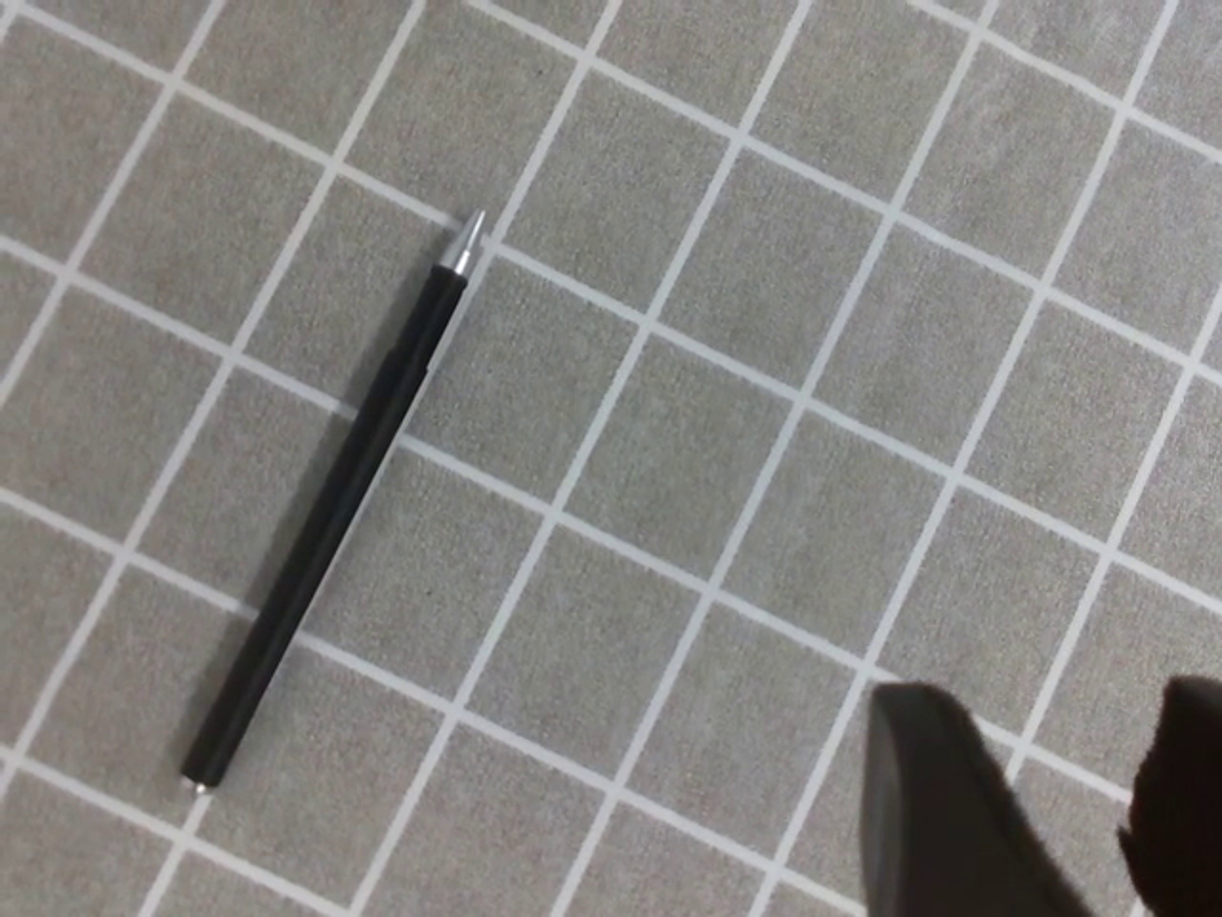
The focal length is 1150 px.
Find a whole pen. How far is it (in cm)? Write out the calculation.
Pixel: (335, 497)
Opposite edges: (195, 787), (480, 214)
Apparent span = sqrt((480 - 195)^2 + (787 - 214)^2) = 640 px
True span ≈ 14.2 cm
Depth = focal length * true span / apparent span = 1150 * 14.2 / 640 = 25.5 cm
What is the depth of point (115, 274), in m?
0.263
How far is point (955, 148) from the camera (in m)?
0.275
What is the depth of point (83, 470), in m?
0.258
